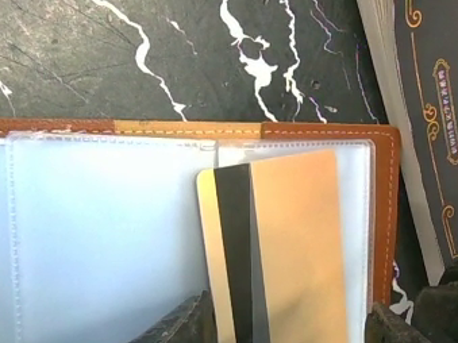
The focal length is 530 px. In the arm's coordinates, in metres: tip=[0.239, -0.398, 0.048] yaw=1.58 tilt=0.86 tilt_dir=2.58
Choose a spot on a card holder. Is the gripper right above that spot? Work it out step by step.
Card holder: at (100, 243)
Where the gripper would land: (261, 302)
Error right in the picture ≈ -0.046 m
Error up in the picture ≈ 0.020 m
Picture right, in the arm's axes = (cos(yaw), sin(yaw)) = (cos(1.58), sin(1.58)) = (-0.009, 1.000)
Picture up, in the arm's axes = (-sin(yaw), cos(yaw)) = (-1.000, -0.009)
Move = error right × picture right + error up × picture up = -0.046 × (-0.009, 1.000) + 0.020 × (-1.000, -0.009) = (-0.020, -0.046) m
Target = tip + move = (0.239, -0.398) + (-0.020, -0.046) = (0.219, -0.444) m
Length of the move = √((-0.020)² + (-0.046)²) = 0.050 m
Lined up (within 0.02 m)? 0.050 ≥ 0.02, so no
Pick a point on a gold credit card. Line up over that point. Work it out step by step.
Gold credit card: at (300, 277)
Where the gripper would land: (261, 302)
Error right in the picture ≈ 0.015 m
Error up in the picture ≈ 0.005 m
Picture right, in the arm's axes = (cos(yaw), sin(yaw)) = (cos(1.58), sin(1.58)) = (-0.009, 1.000)
Picture up, in the arm's axes = (-sin(yaw), cos(yaw)) = (-1.000, -0.009)
Move = error right × picture right + error up × picture up = 0.015 × (-0.009, 1.000) + 0.005 × (-1.000, -0.009) = (-0.005, 0.015) m
Target = tip + move = (0.239, -0.398) + (-0.005, 0.015) = (0.234, -0.383) m
Length of the move = √((-0.005)² + 0.015²) = 0.016 m
Lined up before the move (within 0.02 m)? 0.016 < 0.02, so yes
